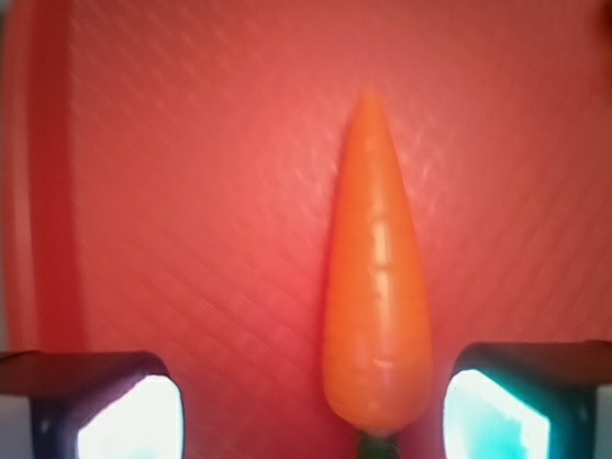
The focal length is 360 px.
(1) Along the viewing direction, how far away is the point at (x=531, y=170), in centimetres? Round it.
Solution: 14 cm.
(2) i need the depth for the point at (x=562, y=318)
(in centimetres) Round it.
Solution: 13 cm.
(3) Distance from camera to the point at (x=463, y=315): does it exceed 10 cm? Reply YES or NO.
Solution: YES.
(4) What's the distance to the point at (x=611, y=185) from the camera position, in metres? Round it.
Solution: 0.14 m.
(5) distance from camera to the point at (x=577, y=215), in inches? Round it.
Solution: 5 in.
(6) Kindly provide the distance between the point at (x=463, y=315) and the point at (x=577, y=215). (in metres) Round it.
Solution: 0.06 m.
